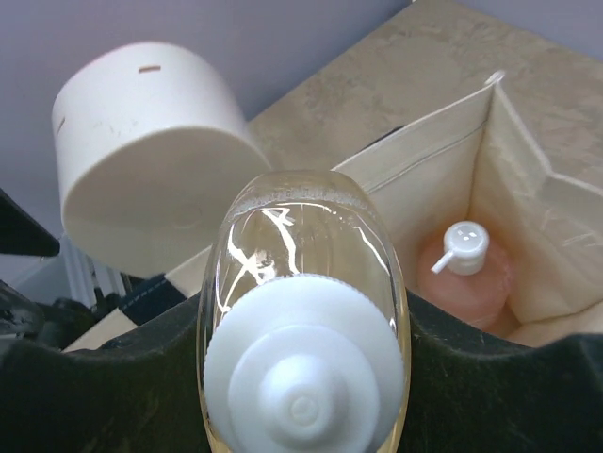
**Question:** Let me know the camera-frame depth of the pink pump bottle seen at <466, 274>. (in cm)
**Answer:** The camera is 28.5 cm from the pink pump bottle seen at <466, 274>.

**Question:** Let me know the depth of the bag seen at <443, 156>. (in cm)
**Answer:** The camera is 23.7 cm from the bag seen at <443, 156>.

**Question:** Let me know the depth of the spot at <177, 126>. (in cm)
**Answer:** The camera is 33.6 cm from the spot at <177, 126>.

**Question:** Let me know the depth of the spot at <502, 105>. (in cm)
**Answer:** The camera is 21.0 cm from the spot at <502, 105>.

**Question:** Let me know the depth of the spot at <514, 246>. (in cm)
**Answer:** The camera is 27.9 cm from the spot at <514, 246>.

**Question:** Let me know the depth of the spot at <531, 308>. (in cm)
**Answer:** The camera is 33.5 cm from the spot at <531, 308>.

